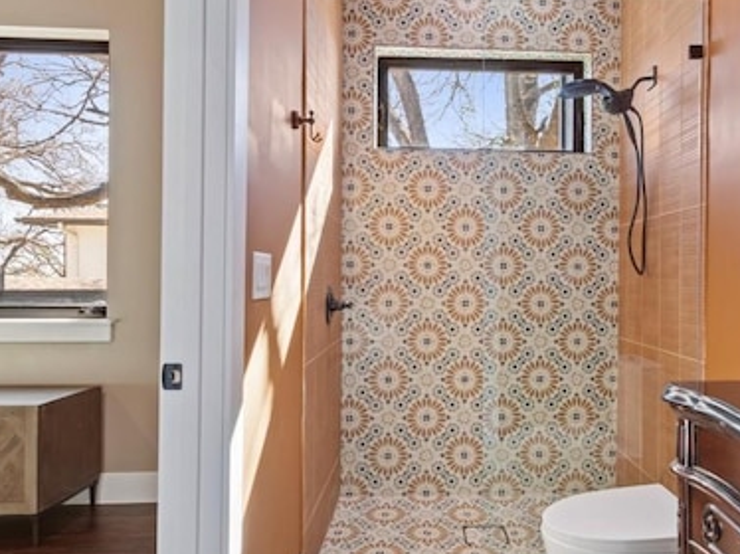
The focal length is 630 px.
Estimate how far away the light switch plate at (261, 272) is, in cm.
151.5
